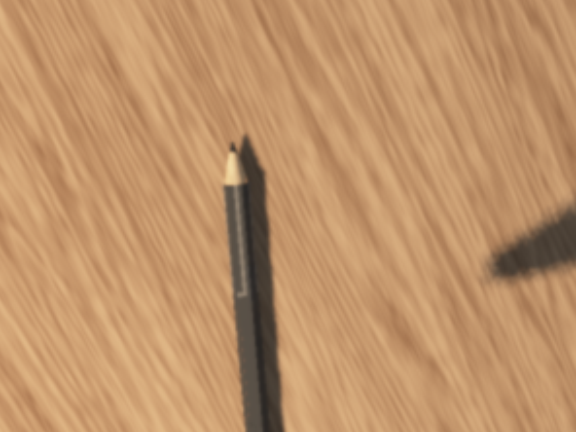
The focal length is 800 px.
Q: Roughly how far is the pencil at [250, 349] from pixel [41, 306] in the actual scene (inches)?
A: 2.6
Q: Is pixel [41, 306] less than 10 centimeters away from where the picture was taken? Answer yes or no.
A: No
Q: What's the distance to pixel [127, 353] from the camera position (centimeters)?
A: 25.2
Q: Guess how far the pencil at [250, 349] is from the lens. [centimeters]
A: 24.2
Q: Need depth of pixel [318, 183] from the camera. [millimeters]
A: 239
